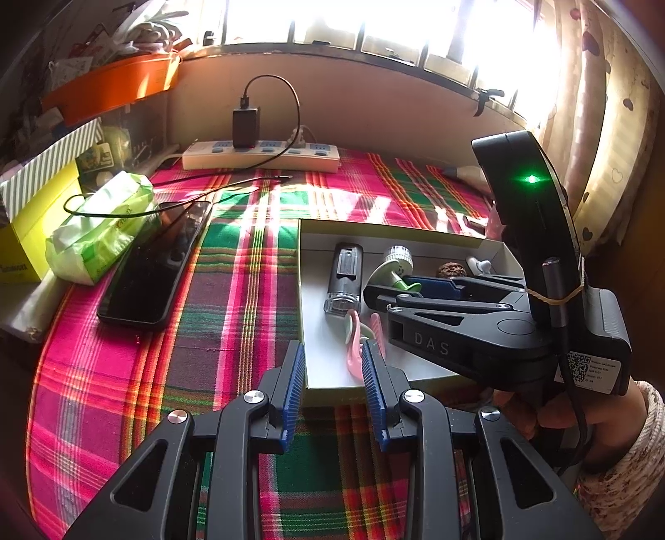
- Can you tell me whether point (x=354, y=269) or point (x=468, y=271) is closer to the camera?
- It looks like point (x=354, y=269) is nearer.
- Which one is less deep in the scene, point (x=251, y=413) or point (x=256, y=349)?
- Going with point (x=251, y=413).
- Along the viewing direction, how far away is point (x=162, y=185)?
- 11.7 inches.
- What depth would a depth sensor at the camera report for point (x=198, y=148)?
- About 13.4 inches from the camera.
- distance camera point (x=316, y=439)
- I'd say 5.2 inches.
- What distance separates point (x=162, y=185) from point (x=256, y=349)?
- I'd say 12.0 inches.
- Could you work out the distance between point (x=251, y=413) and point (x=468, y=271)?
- About 10.3 inches.
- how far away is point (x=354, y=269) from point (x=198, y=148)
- Best guess: 13.7 inches.
